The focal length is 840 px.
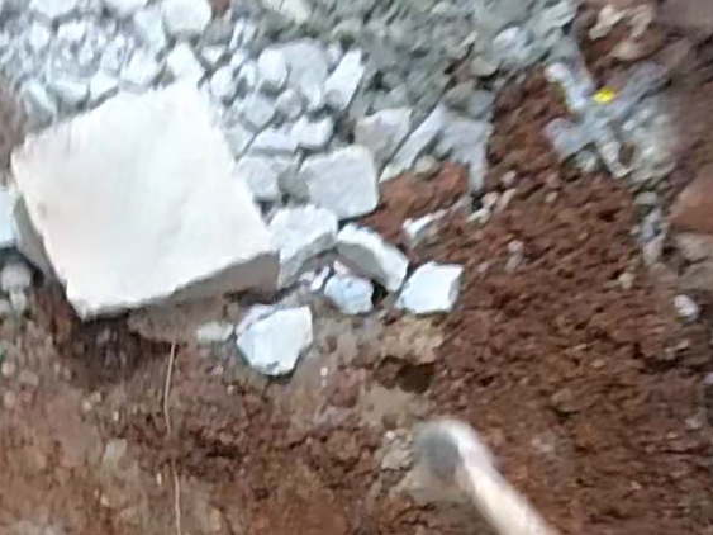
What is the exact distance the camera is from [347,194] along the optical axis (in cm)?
90.7

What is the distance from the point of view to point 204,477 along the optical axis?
0.888 m

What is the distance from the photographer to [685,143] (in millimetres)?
949

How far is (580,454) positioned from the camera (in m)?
0.896

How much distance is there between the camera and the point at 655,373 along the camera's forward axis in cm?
88.1

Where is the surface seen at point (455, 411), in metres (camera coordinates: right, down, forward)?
(0.106, 0.155, 0.904)

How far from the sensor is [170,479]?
0.887 meters

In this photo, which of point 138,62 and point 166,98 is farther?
point 138,62

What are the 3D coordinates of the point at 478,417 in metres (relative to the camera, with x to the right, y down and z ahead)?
(0.131, 0.161, 0.902)

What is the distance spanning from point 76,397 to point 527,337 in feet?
1.594

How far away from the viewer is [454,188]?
0.914 m

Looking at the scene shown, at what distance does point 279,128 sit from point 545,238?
1.039ft

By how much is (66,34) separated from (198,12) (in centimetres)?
14.4

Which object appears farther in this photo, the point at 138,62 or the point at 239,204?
the point at 138,62

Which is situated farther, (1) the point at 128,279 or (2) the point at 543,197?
(2) the point at 543,197

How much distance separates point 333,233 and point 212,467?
276 mm

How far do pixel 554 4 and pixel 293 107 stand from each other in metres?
0.313

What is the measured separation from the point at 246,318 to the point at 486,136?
32.5cm

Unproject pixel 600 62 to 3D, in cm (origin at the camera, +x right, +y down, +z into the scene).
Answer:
(27.5, -23.0, 94.1)

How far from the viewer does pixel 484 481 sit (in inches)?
22.50

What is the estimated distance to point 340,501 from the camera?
886 mm
